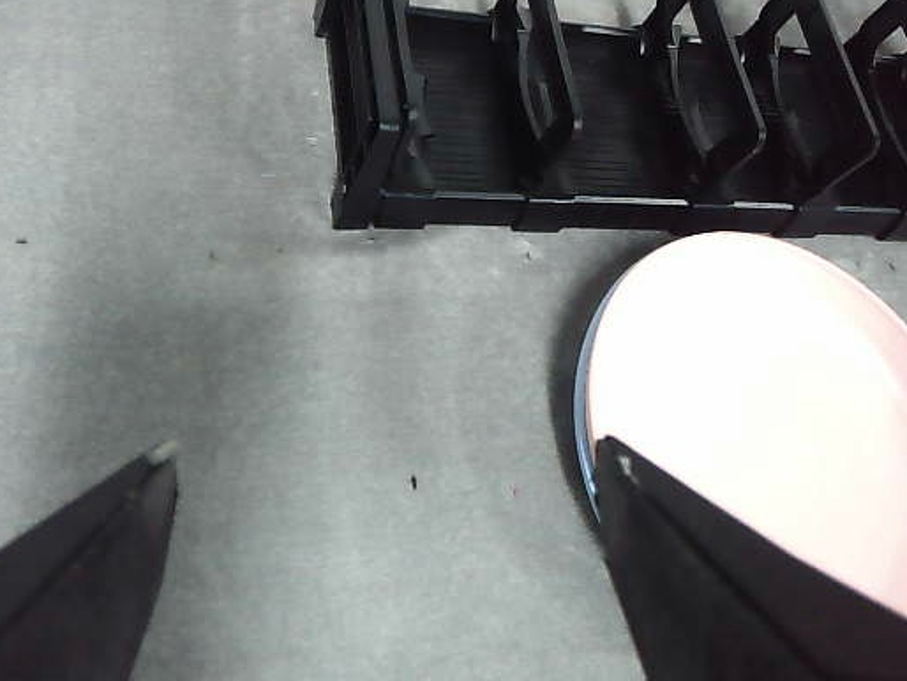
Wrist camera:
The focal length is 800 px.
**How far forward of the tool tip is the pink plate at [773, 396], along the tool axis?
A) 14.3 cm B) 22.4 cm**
B

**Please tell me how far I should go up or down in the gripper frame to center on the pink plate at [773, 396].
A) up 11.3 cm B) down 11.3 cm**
B

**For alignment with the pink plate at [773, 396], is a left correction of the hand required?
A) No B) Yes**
A

